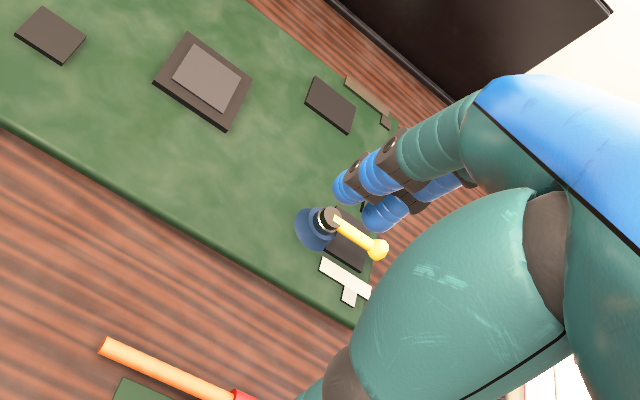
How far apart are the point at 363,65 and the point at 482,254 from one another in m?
0.869

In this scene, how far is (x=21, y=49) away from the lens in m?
0.532

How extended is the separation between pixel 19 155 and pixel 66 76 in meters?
0.098

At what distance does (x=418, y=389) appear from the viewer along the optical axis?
0.090 metres

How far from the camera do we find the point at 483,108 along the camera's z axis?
12.0cm

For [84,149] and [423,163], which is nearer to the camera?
[423,163]

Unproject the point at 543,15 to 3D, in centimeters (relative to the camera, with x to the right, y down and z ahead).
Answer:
(36.2, -29.9, 87.4)

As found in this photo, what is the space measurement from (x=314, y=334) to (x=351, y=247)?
0.404ft

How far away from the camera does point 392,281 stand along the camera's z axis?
9.4 cm

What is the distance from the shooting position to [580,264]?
71 millimetres

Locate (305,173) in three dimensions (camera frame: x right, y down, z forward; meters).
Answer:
(-0.019, -0.034, 0.700)

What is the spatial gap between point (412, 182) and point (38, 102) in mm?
468

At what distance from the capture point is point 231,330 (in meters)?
0.561

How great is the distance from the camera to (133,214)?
21.59 inches

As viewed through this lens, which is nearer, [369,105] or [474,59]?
[369,105]

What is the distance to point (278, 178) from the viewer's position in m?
0.668

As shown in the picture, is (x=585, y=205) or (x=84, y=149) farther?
(x=84, y=149)

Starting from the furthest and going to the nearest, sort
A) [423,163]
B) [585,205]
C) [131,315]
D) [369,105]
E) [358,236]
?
1. [369,105]
2. [358,236]
3. [131,315]
4. [423,163]
5. [585,205]

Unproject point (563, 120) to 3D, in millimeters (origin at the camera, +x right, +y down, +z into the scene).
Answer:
(42, -14, 93)

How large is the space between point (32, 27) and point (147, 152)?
165 millimetres

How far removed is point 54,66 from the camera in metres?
0.546

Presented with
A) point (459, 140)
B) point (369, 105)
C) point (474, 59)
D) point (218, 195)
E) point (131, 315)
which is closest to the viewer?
point (459, 140)

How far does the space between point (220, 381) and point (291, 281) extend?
0.447ft
